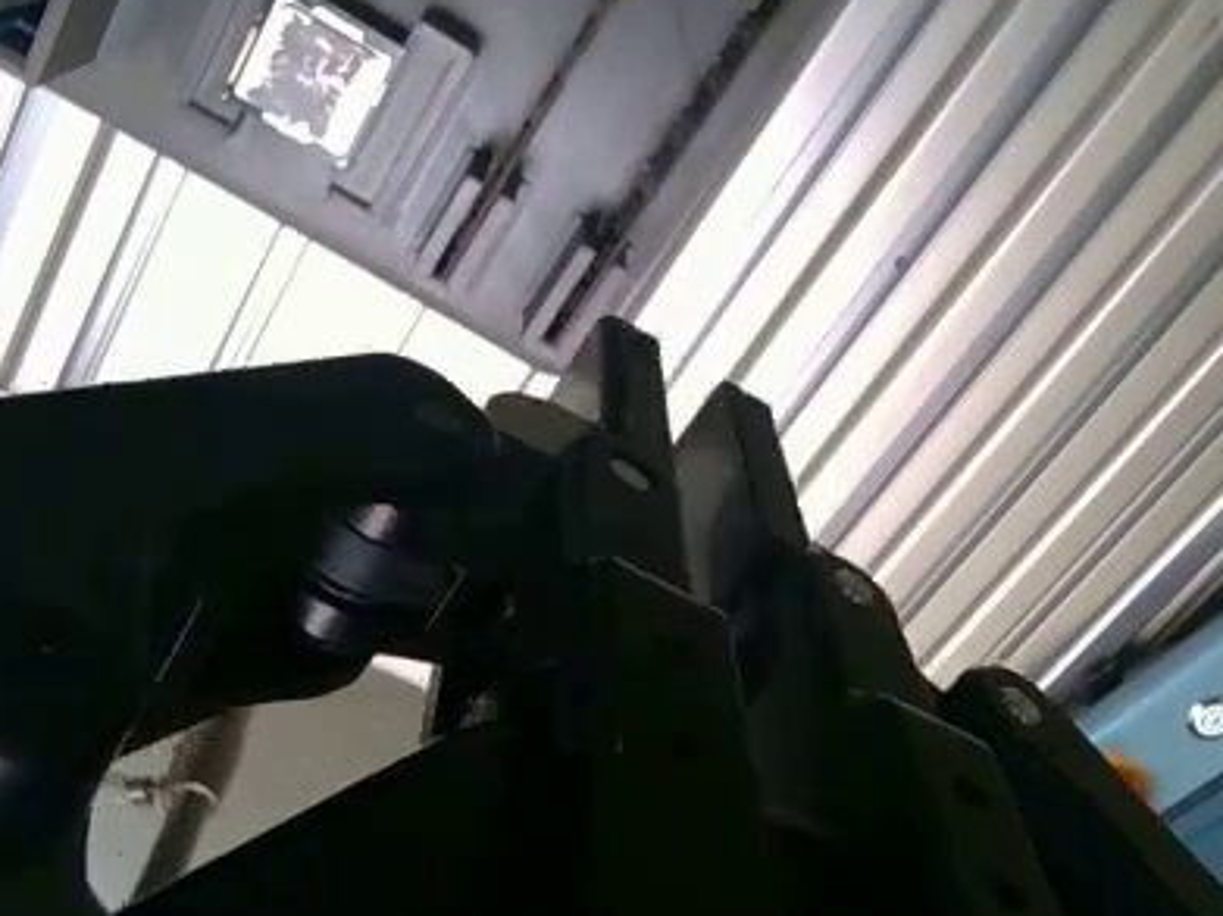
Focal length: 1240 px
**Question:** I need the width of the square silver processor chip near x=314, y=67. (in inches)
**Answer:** Approximately 1.4 inches.

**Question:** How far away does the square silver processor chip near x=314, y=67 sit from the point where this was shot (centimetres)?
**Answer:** Roughly 32.5 centimetres from the viewpoint.

